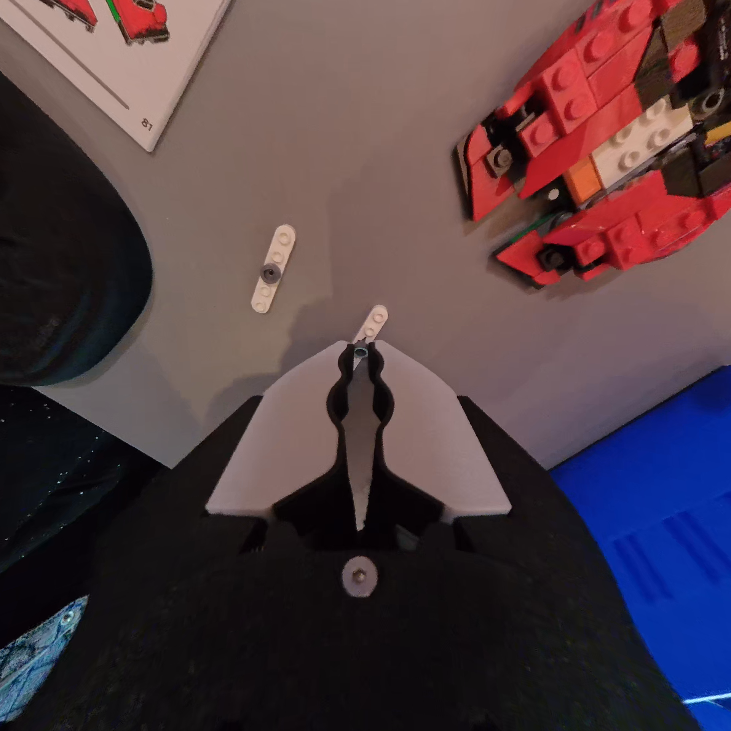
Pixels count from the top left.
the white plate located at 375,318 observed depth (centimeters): 14
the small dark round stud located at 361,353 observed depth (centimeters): 15
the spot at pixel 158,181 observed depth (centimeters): 11
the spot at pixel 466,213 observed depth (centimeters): 12
